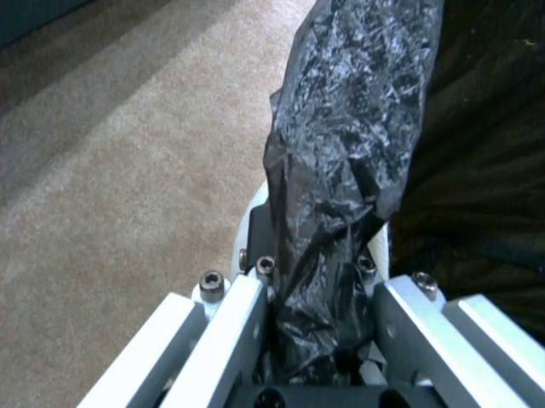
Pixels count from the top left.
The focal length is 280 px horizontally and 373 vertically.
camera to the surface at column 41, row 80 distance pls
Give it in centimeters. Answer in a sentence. From where the picture was taken, the surface at column 41, row 80 is about 56cm away.
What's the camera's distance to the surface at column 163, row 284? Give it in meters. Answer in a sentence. The surface at column 163, row 284 sits 0.46m from the camera.
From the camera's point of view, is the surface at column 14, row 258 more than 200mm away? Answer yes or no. Yes.
